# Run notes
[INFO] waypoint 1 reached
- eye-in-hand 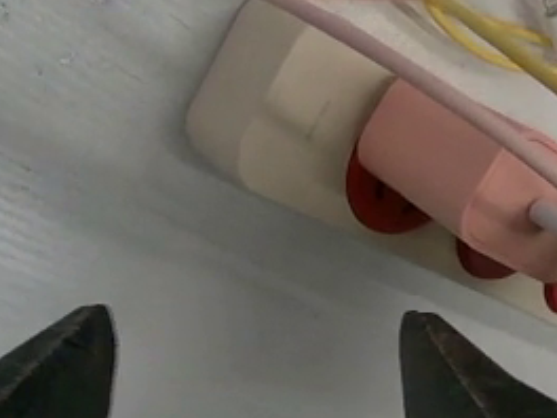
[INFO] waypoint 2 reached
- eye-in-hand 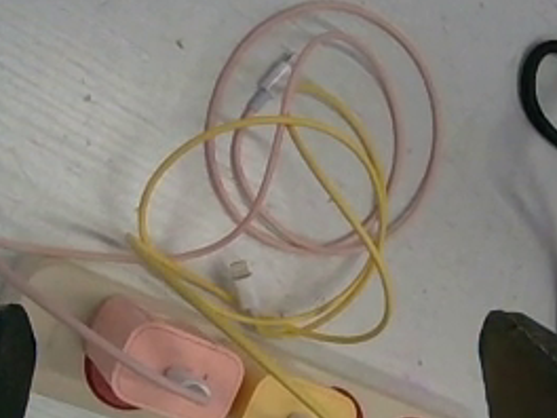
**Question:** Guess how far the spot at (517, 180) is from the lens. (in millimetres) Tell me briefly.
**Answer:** 418 millimeters, roughly.

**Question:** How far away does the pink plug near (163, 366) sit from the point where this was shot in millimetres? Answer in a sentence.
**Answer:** It's about 264 millimeters away.

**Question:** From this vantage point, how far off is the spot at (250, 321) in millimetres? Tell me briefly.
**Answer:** Estimated at 350 millimeters.

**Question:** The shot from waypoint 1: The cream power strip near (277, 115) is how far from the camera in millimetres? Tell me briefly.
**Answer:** Maybe 190 millimeters.

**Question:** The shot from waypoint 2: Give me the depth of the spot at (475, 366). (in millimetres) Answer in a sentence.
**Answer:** It's roughly 417 millimeters from the lens.

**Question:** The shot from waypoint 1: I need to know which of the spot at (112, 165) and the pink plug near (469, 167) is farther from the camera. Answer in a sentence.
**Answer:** I'd go with the spot at (112, 165).

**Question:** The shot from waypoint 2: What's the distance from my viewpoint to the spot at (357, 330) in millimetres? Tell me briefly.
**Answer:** 382 millimeters, roughly.

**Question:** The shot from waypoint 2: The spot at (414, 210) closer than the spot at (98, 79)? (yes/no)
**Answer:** No.

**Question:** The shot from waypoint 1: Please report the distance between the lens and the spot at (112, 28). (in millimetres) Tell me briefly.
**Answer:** Looks like 194 millimeters.

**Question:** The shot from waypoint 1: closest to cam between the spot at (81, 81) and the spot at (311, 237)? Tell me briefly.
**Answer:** The spot at (81, 81), I think.

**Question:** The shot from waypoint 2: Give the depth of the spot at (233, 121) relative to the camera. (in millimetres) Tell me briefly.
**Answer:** 341 millimeters or so.

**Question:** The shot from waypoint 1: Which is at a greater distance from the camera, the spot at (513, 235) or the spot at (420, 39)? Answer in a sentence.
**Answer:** It would be the spot at (420, 39).

